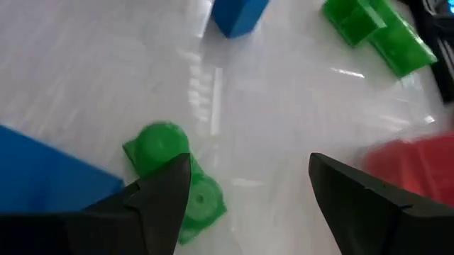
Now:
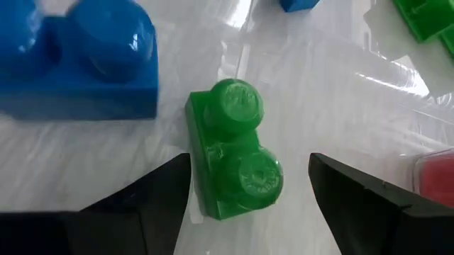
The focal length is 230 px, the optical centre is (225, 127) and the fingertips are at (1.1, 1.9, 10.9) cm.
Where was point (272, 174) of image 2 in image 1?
[212, 196]
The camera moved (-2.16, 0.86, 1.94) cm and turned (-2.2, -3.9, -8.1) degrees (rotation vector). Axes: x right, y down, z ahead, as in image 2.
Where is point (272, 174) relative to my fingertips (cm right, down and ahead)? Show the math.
Same point in image 1: (212, 196)
Lens distortion: small
With the camera's turn undone = (212, 196) rotated by (2.2, 3.9, 8.1) degrees = (219, 185)
Shift in x = 219 − 272 = -53 px
Pixels from centre = 219 − 225 = -6 px
Depth = (focal length × move right − pixels from centre × move ahead) ÷ shift = (230 × (-2.16) − (-6) × 1.94) ÷ (-53) = (-496.8 − (-11.64)) ÷ (-53) = -485.16 ÷ (-53) = 9.2 cm
Right of the camera = (x − centre x) × depth ÷ focal length = (272 − 225) × 9.2 ÷ 230 = 1.9 cm
Down from the camera = (y − centre y) × depth ÷ focal length = (174 − 127) × 9.2 ÷ 230 = 1.9 cm
From the fingertips = (right, down, depth) − fingertips = (1.9, 1.9, 9.2) − (1.1, 1.9, 10.9) = (0.8, 0.0, -1.7) cm
If I closed now, would that point be between the fingertips? yes
